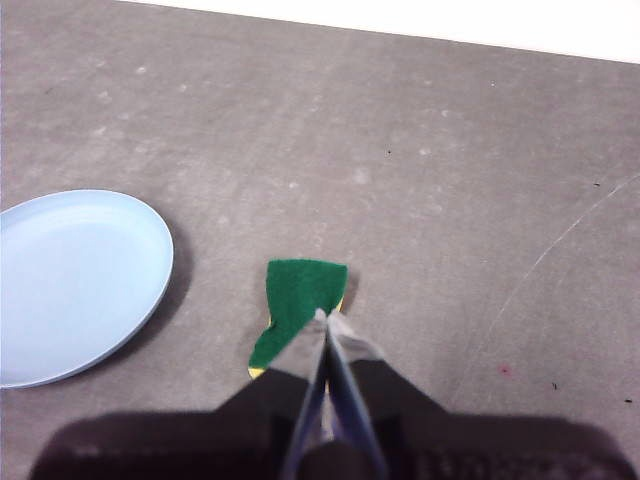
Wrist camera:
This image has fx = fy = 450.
**farther from camera: the sponge located at [298, 305] or the faint curved scratch located at [543, 254]? Return JSON.**
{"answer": "faint curved scratch"}

**how far is it the faint curved scratch located at [543, 254] to the spot at pixel [322, 56]
(in millimeters) Return JSON.**
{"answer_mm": 421}

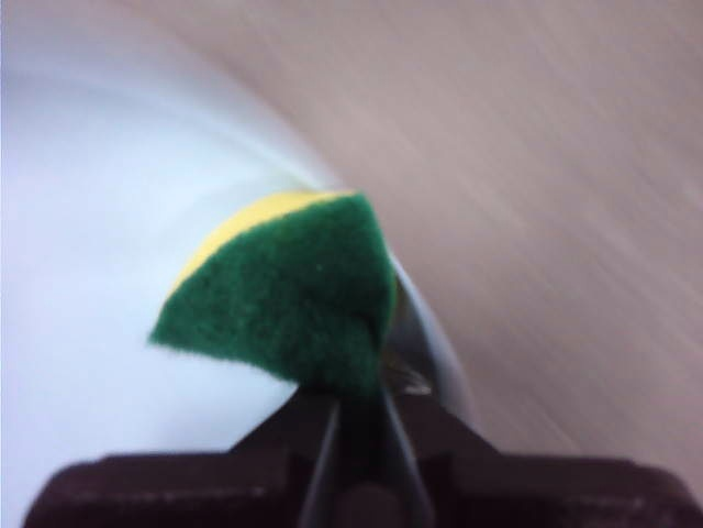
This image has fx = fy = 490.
**farther from camera: the spot at pixel [380, 319] or the spot at pixel [191, 96]? Return JSON.**
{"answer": "spot at pixel [191, 96]"}

**how far is it the spot at pixel [311, 398] to the spot at pixel [191, 96]
(in millimeters) Return JSON.**
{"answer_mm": 279}

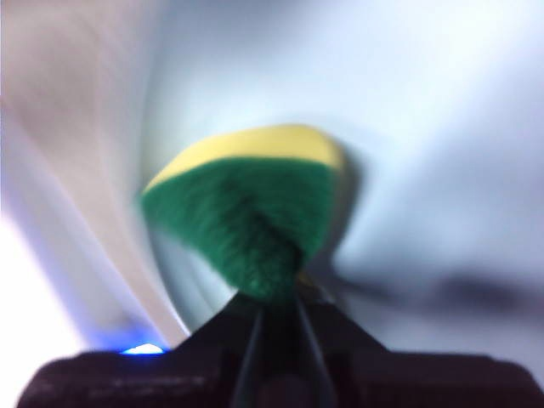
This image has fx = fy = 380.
**farther from camera: the spot at pixel [355, 348] or the plate located at [407, 127]? Return JSON.**
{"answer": "plate located at [407, 127]"}

**how far is it the spot at pixel [274, 368] to the cloth located at [246, 205]
(in millimeters) Return JSON.**
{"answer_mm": 51}

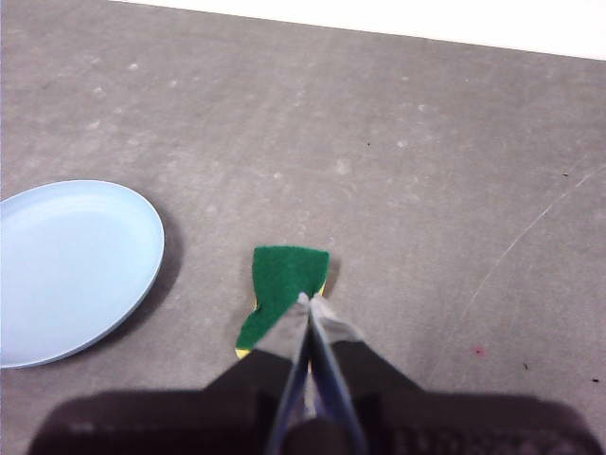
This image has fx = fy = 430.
**farther from camera: the spot at pixel [322, 336] or the thin pale scratch located at [516, 241]? Return JSON.**
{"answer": "thin pale scratch located at [516, 241]"}

**how far is it the thin pale scratch located at [516, 241] to the spot at pixel [486, 145]
(in millimeters) Return JSON.**
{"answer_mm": 146}

